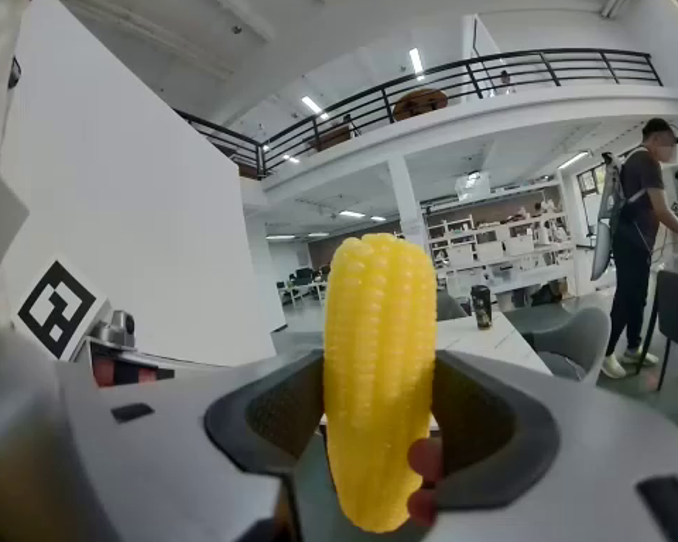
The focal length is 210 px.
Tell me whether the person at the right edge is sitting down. No, they're standing.
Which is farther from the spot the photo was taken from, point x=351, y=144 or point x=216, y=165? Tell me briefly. Point x=351, y=144, I'd say.
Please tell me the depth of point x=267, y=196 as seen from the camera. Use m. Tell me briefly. Approximately 3.78 meters.
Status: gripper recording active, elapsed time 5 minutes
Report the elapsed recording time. The elapsed recording time is 5 minutes.
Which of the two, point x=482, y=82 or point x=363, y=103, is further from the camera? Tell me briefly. Looks like point x=363, y=103.
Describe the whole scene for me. A gripper holds a yellow corn cob upright in the middle of a bright, white indoor workspace. Behind it are a white table with a dark can on it, grey chairs and cluttered shelves, while a person in dark clothes stands on the right. An upper level with black railings runs above.
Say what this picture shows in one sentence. A gripper is holding a yellow corn cob in a large white workspace with an upper level.
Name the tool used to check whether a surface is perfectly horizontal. A spirit level
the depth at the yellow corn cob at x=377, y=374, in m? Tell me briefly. It's 0.09 meters away.
